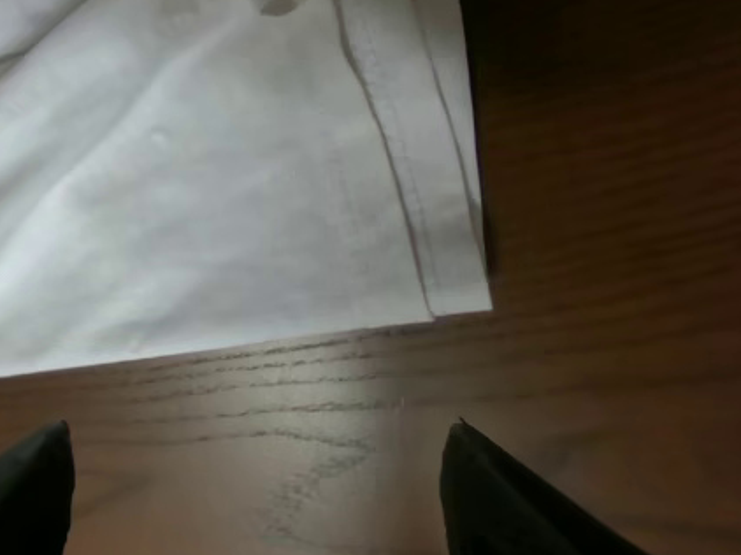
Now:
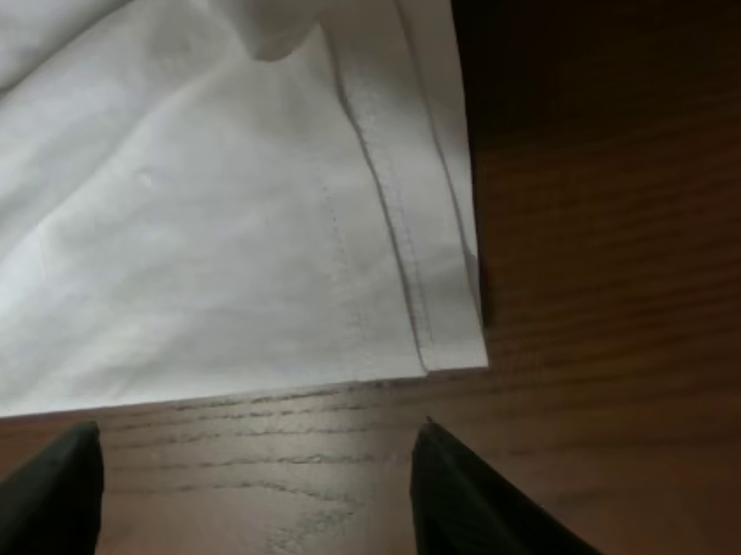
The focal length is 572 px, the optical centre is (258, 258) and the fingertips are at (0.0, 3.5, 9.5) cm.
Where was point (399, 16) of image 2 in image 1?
out of view
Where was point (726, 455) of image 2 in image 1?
[724, 394]
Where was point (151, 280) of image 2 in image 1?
[165, 237]
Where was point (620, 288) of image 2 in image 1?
[620, 232]
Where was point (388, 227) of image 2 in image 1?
[394, 177]
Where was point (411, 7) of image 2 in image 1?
out of view
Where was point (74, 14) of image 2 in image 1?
out of view
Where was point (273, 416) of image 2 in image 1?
[286, 367]
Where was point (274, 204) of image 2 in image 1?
[282, 159]
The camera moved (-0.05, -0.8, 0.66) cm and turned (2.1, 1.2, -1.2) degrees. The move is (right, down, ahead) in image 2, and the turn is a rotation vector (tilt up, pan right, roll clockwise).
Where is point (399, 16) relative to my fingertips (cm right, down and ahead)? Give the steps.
In image 1: out of view, so can't triangulate
Depth by eye ~ 14.6 cm
Right of the camera = (x - centre x) * depth / focal length = (399 - 258) * 14.6 / 572 = 3.6 cm
Down from the camera = (y - centre y) * depth / focal length = (16 - 258) * 14.6 / 572 = -6.2 cm
From the fingertips = (right, down, depth) - fingertips = (3.6, -6.2, 14.6) - (0.0, 3.5, 9.5) = (3.6, -9.7, 5.1) cm
Between the fingers? no
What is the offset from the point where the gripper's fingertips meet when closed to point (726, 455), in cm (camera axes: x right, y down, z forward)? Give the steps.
In image 1: (724, 394)
Lens distortion: small
With the camera's turn undone = (724, 394) rotated by (-2.1, -1.2, 1.2) degrees = (706, 423)
Shift in y = 423 - 455 = -32 px
Pixels from centre = 423 - 258 = 165 px
Depth = (focal length * move down - pixels from centre * move ahead) / shift = (572 * (-0.8) - 165 * 0.66) / (-32) = (-457.6 - 108.9) / (-32) = -566.5 / (-32) = 17.7 cm
Right of the camera ~ 14.7 cm
Down from the camera ~ 6.2 cm
From the fingertips = (right, down, depth) - fingertips = (14.7, 6.2, 17.7) - (0.0, 3.5, 9.5) = (14.7, 2.7, 8.2) cm
Between the fingers? no
